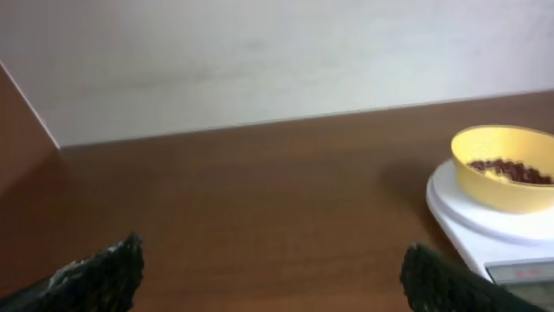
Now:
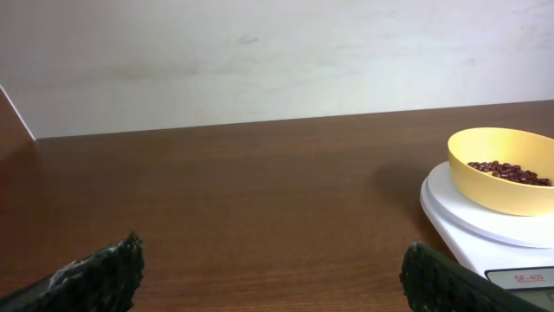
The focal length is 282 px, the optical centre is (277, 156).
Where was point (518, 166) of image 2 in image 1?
[521, 164]
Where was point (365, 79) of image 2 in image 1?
[370, 77]
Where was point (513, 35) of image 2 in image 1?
[517, 28]
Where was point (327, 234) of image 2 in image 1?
[338, 233]
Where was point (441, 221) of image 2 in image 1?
[445, 218]
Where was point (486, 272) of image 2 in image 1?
[488, 268]
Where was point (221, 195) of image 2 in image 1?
[236, 198]
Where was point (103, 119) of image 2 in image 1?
[118, 126]
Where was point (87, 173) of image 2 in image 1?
[108, 180]
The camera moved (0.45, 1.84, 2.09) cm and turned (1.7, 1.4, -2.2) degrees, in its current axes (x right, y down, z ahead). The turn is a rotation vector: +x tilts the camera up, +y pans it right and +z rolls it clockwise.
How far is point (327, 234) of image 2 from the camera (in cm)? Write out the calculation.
Same point in image 1: (338, 233)
Lens distortion: small
Without the rotation = (338, 233) rotated by (-1.7, -1.4, 2.2) degrees = (328, 244)
Parallax in y = 244 − 234 = 10 px
Pixels from centre = 244 − 156 = 88 px
Depth = (focal length × move down − pixels from centre × move ahead) ÷ parallax = (282 × 1.84 − 88 × 2.09) ÷ 10 = (518.88 − 183.92) ÷ 10 = 334.96 ÷ 10 = 33.5 cm
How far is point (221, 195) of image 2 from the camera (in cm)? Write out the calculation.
Same point in image 1: (236, 198)
Lens distortion: small
Without the rotation = (236, 198) rotated by (-1.7, -1.4, 2.2) degrees = (227, 205)
Parallax in y = 205 − 195 = 10 px
Pixels from centre = 205 − 156 = 49 px
Depth = (focal length × move down − pixels from centre × move ahead) ÷ parallax = (282 × 1.84 − 49 × 2.09) ÷ 10 = (518.88 − 102.41) ÷ 10 = 416.47 ÷ 10 = 41.6 cm
